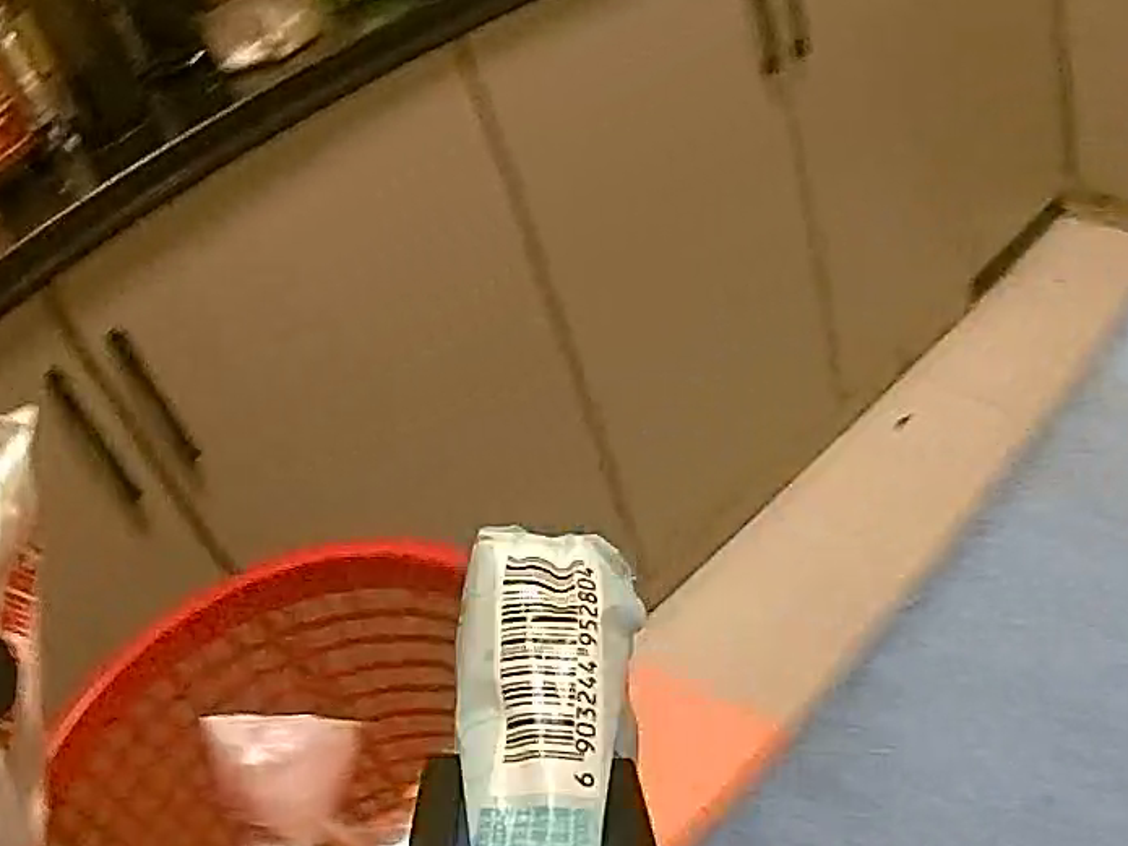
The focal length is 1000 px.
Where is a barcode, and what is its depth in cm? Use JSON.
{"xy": [546, 604], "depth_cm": 10.8}
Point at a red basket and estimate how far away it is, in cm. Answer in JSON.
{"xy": [338, 634], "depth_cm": 34.5}
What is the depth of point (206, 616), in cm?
33.2
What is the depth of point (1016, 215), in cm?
140.2
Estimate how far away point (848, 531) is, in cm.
120.3
